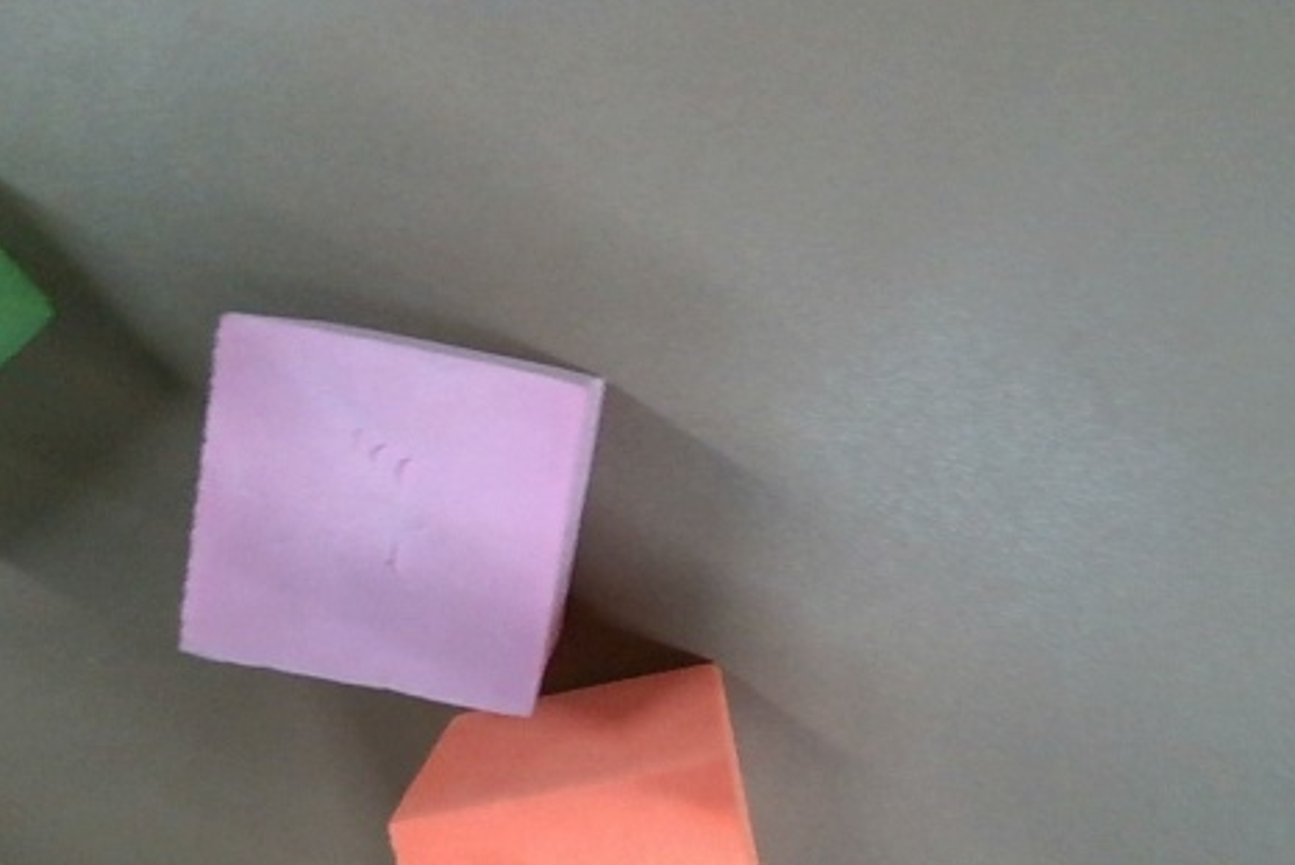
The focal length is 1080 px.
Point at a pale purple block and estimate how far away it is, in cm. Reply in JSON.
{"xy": [393, 482], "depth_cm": 18.2}
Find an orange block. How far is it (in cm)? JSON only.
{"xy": [576, 863], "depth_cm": 19.2}
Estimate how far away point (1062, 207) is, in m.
0.235
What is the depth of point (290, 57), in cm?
22.9
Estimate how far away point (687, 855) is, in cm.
19.2
